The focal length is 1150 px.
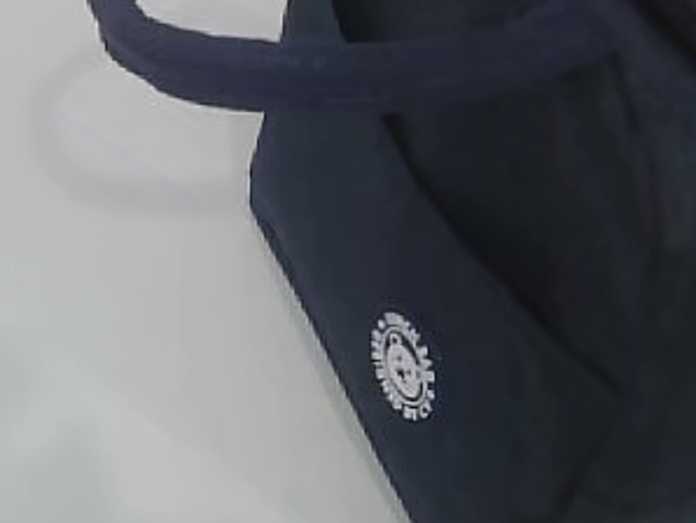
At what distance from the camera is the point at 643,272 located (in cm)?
27.1

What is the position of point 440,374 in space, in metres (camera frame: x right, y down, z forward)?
(0.027, 0.033, 0.343)

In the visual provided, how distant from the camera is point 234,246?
18.28 inches

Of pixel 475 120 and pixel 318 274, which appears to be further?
pixel 318 274

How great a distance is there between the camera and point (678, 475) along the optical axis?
1.014ft

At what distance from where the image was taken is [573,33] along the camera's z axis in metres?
0.272

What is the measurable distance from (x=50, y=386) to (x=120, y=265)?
0.063m

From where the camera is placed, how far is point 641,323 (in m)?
0.278

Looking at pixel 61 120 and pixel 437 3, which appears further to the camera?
pixel 61 120

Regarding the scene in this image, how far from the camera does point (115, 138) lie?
1.640 feet

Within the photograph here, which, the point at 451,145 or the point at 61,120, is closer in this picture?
the point at 451,145

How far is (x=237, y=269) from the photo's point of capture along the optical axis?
456mm

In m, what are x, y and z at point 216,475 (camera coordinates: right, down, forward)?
(-0.045, 0.074, 0.393)

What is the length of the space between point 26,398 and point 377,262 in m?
0.143

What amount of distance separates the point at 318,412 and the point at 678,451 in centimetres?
14.5

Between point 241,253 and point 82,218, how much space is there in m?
0.069

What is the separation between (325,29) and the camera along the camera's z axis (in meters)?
0.370

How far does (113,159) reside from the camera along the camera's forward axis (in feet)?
1.611

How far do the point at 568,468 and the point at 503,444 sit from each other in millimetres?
22

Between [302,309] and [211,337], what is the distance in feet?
0.124

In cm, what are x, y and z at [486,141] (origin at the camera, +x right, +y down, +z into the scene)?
(3.5, -3.0, 30.2)
